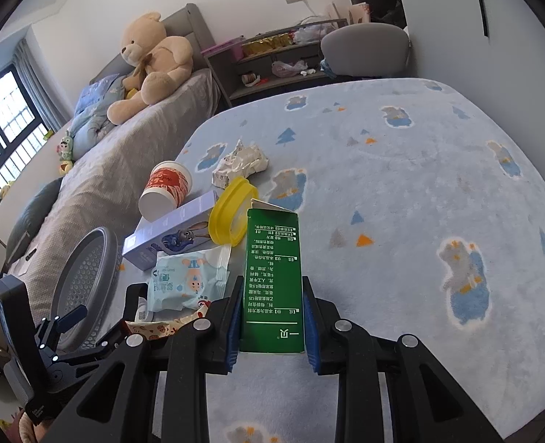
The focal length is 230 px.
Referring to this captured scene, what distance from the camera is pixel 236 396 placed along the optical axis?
0.468 ft

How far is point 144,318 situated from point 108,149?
2.598 ft

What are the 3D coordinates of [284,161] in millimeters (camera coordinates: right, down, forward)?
(18, -88, 319)

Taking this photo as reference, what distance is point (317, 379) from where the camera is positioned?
0.137 metres

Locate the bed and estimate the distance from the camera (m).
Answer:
(90, 208), 0.562 m

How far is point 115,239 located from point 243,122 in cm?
35.9

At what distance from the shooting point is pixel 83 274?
382 mm

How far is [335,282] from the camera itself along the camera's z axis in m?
0.184

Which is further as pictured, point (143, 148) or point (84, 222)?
point (143, 148)

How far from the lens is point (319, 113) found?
1.275 feet

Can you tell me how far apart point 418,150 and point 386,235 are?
155mm

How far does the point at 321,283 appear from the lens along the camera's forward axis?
0.188m

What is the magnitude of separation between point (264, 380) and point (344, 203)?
0.629 ft

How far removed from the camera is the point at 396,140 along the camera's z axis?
275mm

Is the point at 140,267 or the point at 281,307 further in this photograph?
the point at 140,267

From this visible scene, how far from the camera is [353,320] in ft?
0.518

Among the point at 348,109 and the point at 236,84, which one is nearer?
the point at 348,109

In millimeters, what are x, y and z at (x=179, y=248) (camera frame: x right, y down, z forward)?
(-117, 33, 262)
